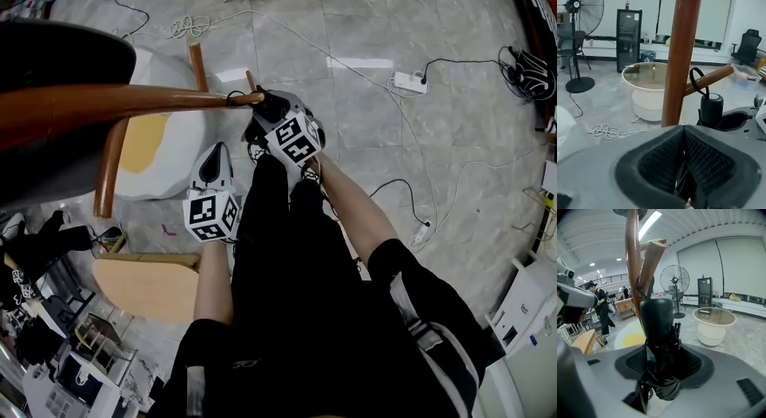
Comparing the pole near (686,16) and the handle near (710,105), the smaller distance from the camera belongs to the pole.
Measured from the camera, point (703,13) is 2.07 m away.
In this image, the depth of point (746,88) is roughly 1.86 m.
